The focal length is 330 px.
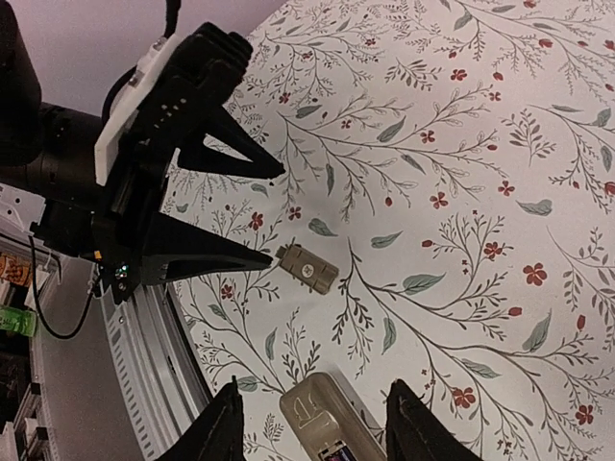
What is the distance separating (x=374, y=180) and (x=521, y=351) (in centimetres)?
18.1

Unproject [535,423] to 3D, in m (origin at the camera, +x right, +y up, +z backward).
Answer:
(0.146, -0.125, -0.150)

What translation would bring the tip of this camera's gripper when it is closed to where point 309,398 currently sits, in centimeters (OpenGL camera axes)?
(-0.1, -7.0, -12.2)

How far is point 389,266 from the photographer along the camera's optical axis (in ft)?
0.799

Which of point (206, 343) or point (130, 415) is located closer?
point (206, 343)

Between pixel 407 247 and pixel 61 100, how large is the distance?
601 mm

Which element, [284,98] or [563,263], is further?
[284,98]

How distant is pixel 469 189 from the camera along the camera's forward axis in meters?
0.231

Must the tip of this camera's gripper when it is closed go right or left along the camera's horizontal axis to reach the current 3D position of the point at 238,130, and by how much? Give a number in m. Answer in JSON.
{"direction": "left", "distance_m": 0.045}

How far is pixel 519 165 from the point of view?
215mm

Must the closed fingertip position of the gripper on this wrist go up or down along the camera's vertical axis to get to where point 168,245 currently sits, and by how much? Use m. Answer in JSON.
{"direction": "up", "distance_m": 0.044}

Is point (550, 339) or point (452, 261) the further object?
point (452, 261)

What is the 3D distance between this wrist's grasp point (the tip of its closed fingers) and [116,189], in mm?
131

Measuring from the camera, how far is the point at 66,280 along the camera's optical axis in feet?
1.818

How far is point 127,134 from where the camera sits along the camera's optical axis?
0.144 m

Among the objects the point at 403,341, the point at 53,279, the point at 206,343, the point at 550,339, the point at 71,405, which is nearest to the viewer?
the point at 550,339

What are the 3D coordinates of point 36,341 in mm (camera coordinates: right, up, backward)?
(-678, -281, -584)

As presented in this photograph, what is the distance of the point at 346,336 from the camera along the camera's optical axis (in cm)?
24.1

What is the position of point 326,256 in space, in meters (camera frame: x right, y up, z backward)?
(0.015, -0.024, -0.275)

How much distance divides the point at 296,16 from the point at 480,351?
520mm

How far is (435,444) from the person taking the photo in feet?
0.188

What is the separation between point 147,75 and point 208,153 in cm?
12.5

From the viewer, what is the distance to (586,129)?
0.191m

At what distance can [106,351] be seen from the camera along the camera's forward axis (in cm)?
39.5

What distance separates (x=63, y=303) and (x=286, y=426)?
0.569 metres

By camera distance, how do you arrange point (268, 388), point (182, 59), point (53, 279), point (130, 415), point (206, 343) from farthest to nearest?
point (53, 279) → point (130, 415) → point (206, 343) → point (268, 388) → point (182, 59)

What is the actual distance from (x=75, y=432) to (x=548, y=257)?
68.2cm
